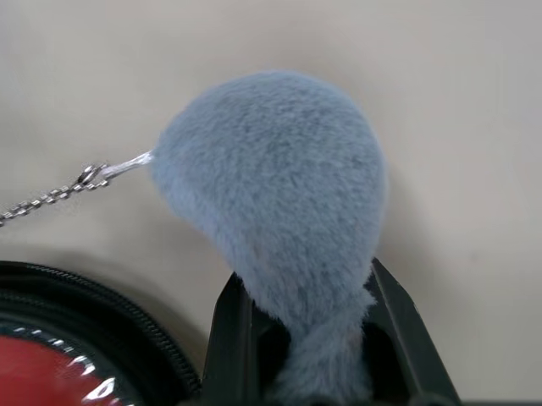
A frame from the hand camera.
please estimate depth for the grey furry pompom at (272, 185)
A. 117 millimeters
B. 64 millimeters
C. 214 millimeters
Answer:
B.
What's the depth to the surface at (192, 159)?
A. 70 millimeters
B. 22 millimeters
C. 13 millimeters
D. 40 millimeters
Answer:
A.
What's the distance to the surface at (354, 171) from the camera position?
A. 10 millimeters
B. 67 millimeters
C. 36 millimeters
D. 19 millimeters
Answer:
B.
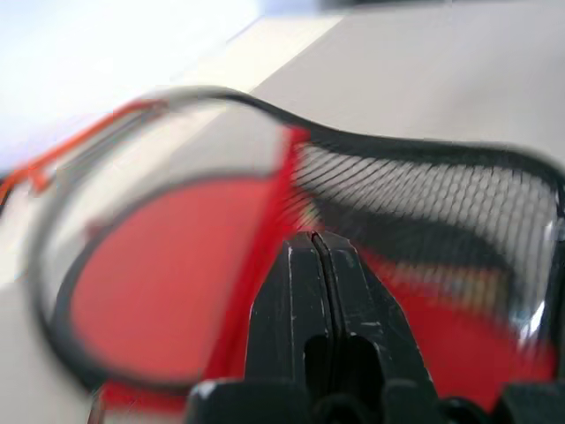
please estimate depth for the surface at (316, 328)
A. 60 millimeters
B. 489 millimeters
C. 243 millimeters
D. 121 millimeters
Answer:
A.
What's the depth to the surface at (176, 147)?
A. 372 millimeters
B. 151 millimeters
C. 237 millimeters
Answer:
A.
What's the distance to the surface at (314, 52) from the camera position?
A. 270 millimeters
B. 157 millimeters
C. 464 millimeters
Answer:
C.
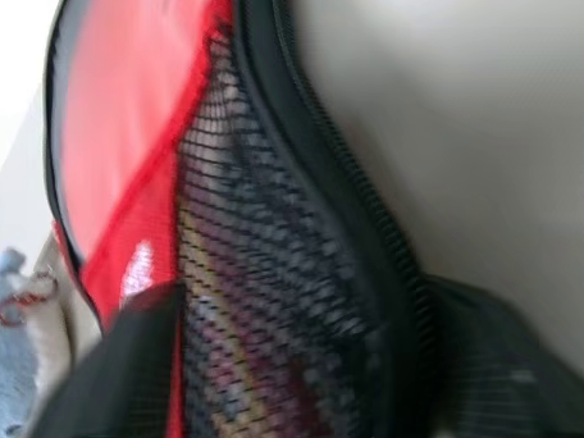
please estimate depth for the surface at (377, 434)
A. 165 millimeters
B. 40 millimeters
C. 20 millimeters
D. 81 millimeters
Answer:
D.
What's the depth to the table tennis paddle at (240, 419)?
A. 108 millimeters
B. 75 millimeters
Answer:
A.
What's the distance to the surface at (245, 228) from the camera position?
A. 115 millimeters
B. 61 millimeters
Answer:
A.
